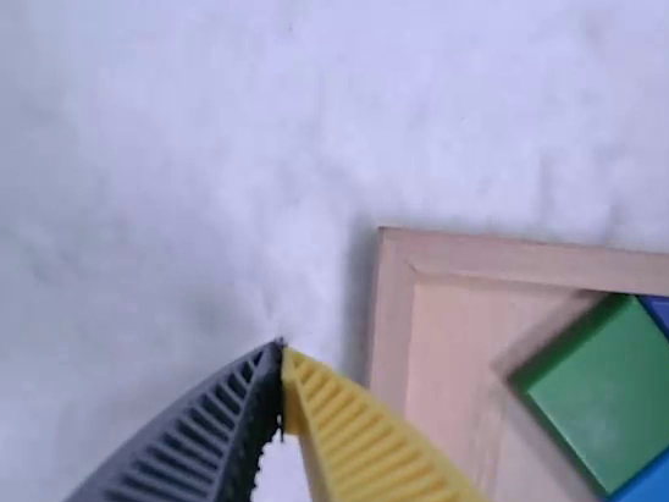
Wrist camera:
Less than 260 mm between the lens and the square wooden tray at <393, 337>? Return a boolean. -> true
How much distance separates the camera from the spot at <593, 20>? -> 125 mm
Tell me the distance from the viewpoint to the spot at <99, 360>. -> 121 mm
